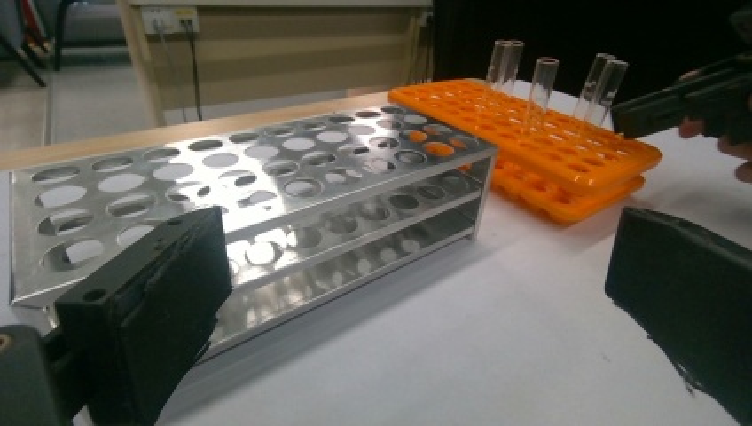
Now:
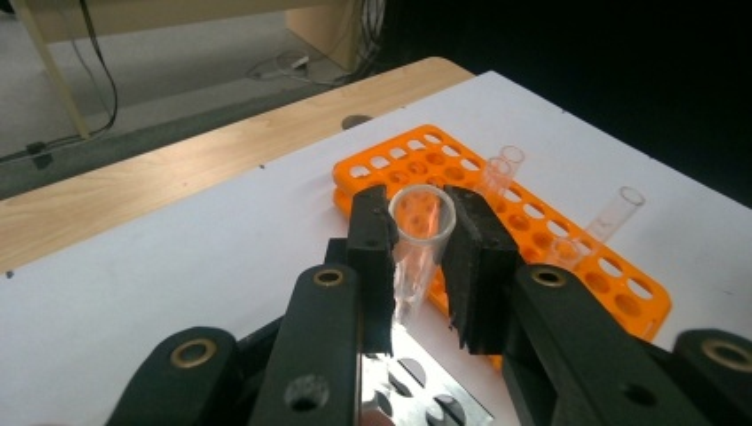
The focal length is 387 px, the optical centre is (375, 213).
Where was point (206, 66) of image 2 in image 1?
hidden
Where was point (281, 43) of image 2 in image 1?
hidden
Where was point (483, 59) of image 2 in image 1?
hidden
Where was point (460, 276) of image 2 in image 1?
on the gripper
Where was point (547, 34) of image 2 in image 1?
[578, 86]
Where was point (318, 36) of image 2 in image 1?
hidden
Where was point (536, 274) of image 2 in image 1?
on the gripper
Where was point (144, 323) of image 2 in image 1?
hidden
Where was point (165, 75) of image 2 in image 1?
hidden
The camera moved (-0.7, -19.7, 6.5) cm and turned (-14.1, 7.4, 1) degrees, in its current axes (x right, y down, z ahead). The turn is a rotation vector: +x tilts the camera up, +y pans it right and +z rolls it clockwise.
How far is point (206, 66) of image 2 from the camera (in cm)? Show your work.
Same point in image 1: hidden, so can't triangulate
Estimated depth ≈ 177.9 cm
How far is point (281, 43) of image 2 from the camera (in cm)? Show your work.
Same point in image 1: hidden, so can't triangulate
Estimated depth ≈ 203.2 cm
